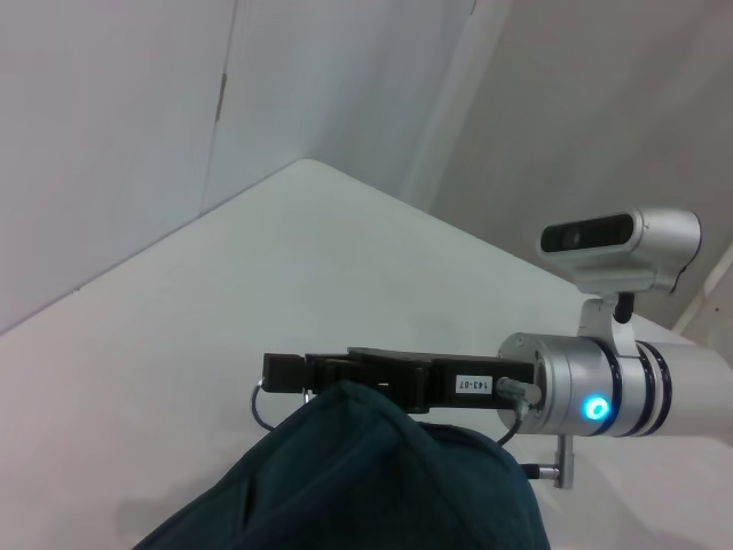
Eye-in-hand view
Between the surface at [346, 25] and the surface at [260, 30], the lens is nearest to the surface at [260, 30].
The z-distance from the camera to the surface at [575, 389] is 15.4 inches.
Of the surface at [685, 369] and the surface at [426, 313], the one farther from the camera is the surface at [426, 313].
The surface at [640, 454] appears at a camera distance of 23.7 inches.
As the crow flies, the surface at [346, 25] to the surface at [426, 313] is 12.7 inches.
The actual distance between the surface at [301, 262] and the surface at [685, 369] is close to 14.3 inches.
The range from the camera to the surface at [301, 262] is 26.4 inches.
